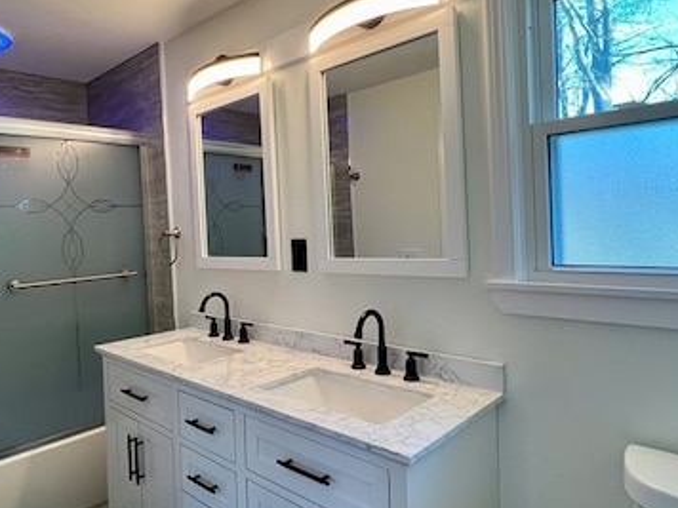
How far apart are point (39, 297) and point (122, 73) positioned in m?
1.35

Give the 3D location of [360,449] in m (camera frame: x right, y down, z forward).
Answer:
(0.04, 0.45, 1.12)

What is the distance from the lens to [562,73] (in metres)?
1.31

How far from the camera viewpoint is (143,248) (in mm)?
2606

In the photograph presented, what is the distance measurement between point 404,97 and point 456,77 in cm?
21

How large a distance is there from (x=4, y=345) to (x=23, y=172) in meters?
0.84

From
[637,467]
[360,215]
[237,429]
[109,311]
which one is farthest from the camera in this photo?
[109,311]

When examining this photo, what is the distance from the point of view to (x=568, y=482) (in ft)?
4.31

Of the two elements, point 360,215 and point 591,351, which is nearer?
point 591,351

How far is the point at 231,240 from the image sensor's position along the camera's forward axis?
216cm

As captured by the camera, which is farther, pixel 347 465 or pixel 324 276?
pixel 324 276

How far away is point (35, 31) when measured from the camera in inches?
84.5

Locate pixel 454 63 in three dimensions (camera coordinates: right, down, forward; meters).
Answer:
(0.32, -0.55, 1.38)

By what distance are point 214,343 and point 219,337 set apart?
7cm

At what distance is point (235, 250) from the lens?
2.15 m

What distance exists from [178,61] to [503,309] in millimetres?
1936

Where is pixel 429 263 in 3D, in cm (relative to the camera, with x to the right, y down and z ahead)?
(27, 3, 150)

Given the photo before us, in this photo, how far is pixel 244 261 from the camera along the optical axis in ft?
6.81

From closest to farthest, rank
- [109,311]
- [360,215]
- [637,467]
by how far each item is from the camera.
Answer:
[637,467], [360,215], [109,311]

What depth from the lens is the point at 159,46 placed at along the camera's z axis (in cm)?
241

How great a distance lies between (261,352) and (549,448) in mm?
1028

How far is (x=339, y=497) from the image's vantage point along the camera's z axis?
1171mm

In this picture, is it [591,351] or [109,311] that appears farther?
[109,311]
